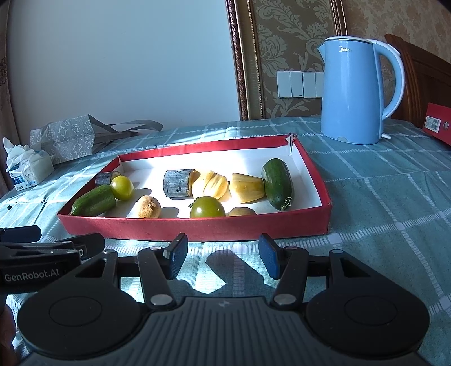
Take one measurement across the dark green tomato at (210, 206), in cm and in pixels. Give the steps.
Real span: about 3.0 cm
Endpoints: (191, 207), (222, 206)
Apparent span = sqrt((222 - 191)^2 + (207 - 206)^2) = 31 px
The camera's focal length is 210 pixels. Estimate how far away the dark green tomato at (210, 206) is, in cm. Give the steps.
Distance = focal length * real span / apparent span = 210 * 3.0 / 31 = 20.3 cm
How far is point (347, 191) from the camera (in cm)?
23.4
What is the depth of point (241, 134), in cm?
47.0
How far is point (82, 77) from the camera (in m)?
0.650
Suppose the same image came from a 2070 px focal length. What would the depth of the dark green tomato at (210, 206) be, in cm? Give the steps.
Distance = focal length * real span / apparent span = 2070 * 3.0 / 31 = 200.3 cm
